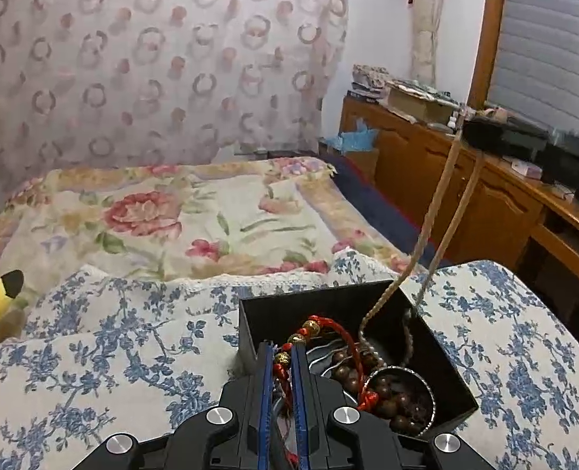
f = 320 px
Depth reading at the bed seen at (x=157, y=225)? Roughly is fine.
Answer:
90 centimeters.
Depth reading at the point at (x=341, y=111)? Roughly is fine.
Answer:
220 centimeters.
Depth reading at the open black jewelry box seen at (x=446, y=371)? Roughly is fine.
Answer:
19 centimeters.
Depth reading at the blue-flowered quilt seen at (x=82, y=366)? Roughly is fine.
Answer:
21 centimeters.
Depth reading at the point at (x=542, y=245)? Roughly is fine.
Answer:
101 centimeters.
